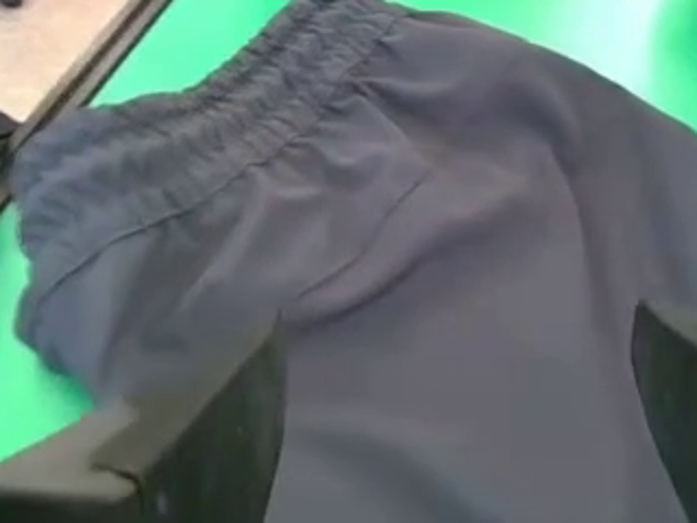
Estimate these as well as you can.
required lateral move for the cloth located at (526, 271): Right.
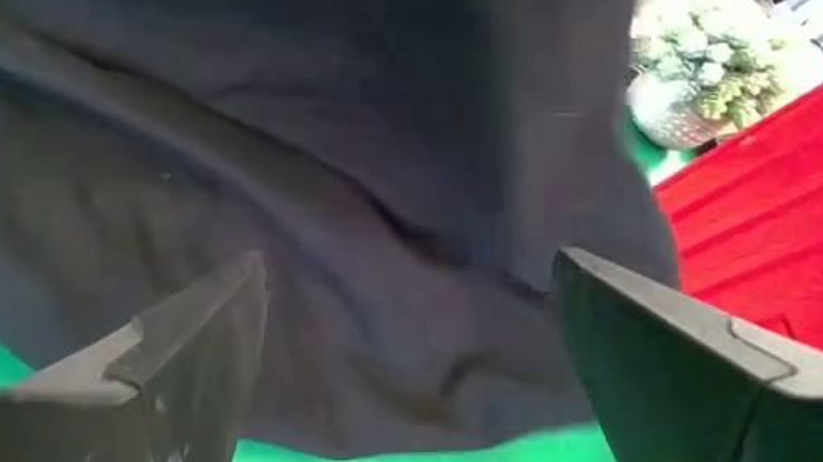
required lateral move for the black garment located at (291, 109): Left.
